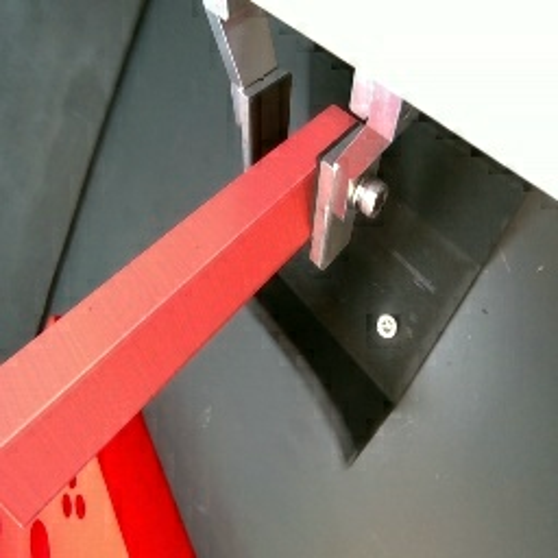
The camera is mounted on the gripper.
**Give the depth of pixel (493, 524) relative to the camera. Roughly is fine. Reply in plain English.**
The distance between the lens and pixel (493, 524) is 17 centimeters.

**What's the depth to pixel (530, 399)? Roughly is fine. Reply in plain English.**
Pixel (530, 399) has a depth from the camera of 16 centimeters.

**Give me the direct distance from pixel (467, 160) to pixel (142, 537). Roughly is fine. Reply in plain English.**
The distance from pixel (467, 160) to pixel (142, 537) is 28 centimeters.

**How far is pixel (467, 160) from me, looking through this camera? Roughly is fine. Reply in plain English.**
Pixel (467, 160) appears at a camera distance of 15 centimeters.

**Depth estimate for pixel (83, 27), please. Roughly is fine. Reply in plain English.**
Measured from the camera, pixel (83, 27) is 31 centimeters away.

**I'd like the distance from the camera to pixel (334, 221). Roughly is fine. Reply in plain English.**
Along the camera's viewing axis, pixel (334, 221) is 13 centimeters out.

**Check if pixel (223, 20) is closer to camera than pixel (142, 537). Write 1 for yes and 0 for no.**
1

